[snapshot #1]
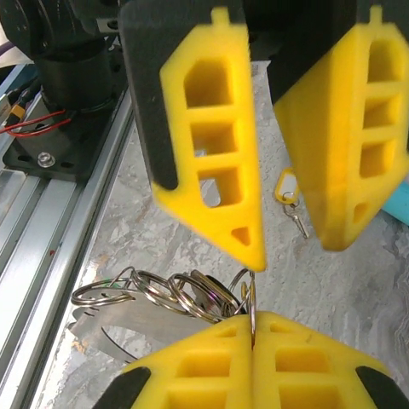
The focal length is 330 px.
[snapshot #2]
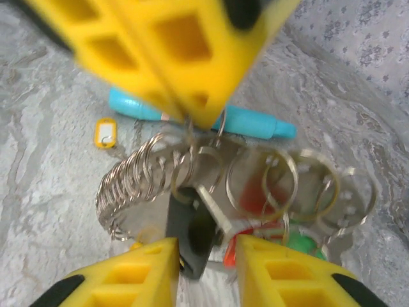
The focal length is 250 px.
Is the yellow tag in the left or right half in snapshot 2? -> Left
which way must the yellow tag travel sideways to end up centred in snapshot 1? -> Left
